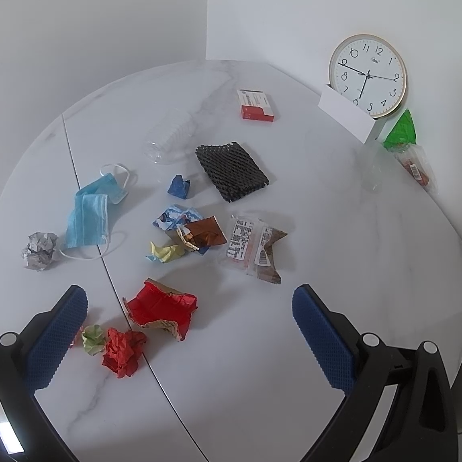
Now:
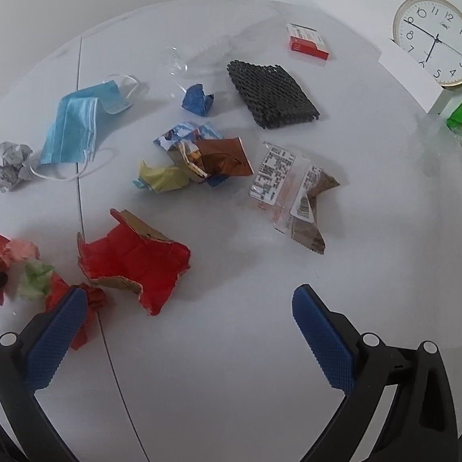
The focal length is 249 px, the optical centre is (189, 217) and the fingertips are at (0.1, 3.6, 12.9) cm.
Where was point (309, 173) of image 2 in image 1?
[264, 234]
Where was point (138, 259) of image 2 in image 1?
[161, 308]
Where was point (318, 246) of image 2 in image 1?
[276, 279]
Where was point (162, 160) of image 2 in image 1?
[164, 239]
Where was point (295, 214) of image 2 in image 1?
[257, 263]
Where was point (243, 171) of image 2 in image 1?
[220, 240]
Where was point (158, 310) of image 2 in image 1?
[184, 337]
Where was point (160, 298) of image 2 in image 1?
[183, 329]
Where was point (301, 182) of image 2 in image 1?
[259, 241]
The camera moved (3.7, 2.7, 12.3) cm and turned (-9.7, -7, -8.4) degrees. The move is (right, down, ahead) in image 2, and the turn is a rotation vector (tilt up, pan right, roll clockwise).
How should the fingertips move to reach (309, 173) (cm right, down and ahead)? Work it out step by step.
Match in image 1: (264, 234)
Lens distortion: too large to triangulate
Depth by eye ≈ 21.3 cm
Right of the camera ≈ 11.4 cm
Down from the camera ≈ -4.1 cm
From the fingertips = (right, down, depth) - fingertips = (11.4, -4.1, 21.3) - (0.1, 3.6, 12.9) = (11.3, -7.7, 8.4) cm
Between the fingers? no
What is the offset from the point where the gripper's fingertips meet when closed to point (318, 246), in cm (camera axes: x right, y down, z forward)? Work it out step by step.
Match in image 1: (276, 279)
Lens distortion: too large to triangulate
Depth by eye ≈ 20.1 cm
Right of the camera ≈ 11.7 cm
Down from the camera ≈ 2.6 cm
From the fingertips = (right, down, depth) - fingertips = (11.7, 2.6, 20.1) - (0.1, 3.6, 12.9) = (11.6, -1.0, 7.2) cm
Between the fingers? no
